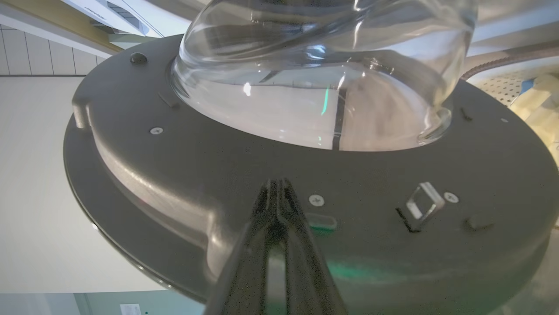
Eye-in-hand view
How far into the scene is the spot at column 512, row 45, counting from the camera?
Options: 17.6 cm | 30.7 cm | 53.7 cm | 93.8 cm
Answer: 30.7 cm
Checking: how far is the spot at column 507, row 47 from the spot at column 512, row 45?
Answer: 1.2 cm.
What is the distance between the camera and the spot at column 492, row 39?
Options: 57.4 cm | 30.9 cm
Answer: 30.9 cm
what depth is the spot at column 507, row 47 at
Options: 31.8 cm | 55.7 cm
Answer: 31.8 cm
